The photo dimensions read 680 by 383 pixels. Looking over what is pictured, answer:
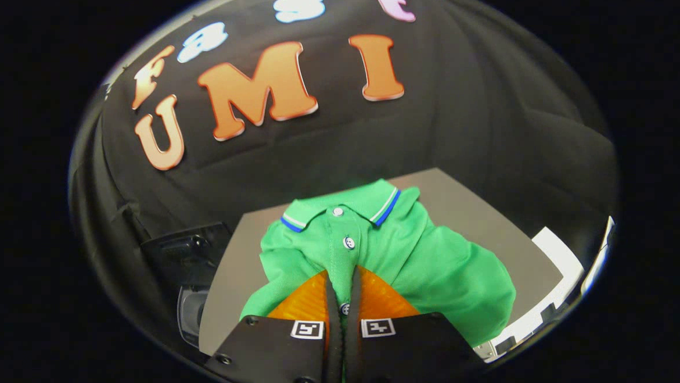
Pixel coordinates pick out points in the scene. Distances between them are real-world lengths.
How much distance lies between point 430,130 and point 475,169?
403mm

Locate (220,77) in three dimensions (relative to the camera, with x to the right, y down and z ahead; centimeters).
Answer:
(-42.3, -45.9, 42.1)

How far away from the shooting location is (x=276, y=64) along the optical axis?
0.451 m

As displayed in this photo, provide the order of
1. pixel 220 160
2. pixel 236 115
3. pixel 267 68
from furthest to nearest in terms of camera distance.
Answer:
pixel 220 160 > pixel 236 115 > pixel 267 68

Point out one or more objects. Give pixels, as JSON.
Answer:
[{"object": "white panel", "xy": [559, 258]}]

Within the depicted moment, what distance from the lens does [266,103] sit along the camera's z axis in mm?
524

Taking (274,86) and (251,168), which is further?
(251,168)

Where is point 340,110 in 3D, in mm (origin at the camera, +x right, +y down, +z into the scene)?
(-1, -315, 582)

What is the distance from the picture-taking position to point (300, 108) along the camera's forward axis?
556 mm

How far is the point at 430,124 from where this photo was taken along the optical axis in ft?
2.123

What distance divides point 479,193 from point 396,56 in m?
0.932

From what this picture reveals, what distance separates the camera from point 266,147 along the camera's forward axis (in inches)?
23.87

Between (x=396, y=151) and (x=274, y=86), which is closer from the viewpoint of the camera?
(x=274, y=86)

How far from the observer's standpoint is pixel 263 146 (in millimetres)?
603

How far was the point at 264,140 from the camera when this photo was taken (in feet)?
1.940

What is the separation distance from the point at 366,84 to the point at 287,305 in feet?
2.260

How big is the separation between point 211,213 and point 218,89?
23.66 inches

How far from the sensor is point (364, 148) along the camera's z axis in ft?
2.190
